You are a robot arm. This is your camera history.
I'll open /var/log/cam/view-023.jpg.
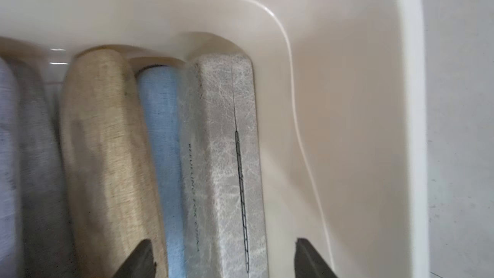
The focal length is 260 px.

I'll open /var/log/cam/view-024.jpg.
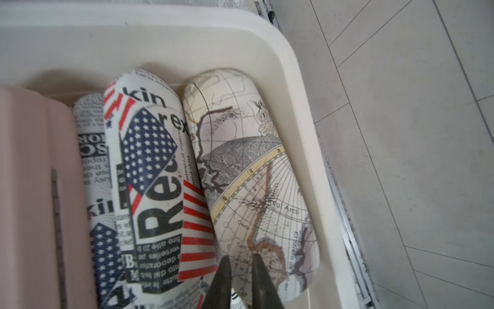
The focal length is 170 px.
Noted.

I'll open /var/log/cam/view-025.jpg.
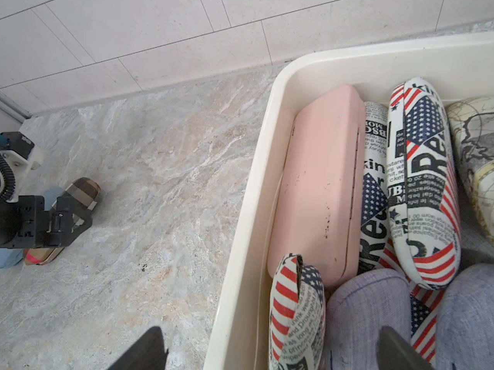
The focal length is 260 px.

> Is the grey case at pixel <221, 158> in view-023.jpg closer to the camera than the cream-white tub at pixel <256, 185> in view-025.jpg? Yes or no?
yes
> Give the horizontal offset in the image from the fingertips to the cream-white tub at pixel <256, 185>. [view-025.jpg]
left: 1.0 centimeters
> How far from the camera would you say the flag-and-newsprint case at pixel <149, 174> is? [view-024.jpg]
9.1 centimeters
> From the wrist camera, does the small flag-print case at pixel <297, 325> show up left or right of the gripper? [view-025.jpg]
right
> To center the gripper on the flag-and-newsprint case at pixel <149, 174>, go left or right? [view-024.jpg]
left
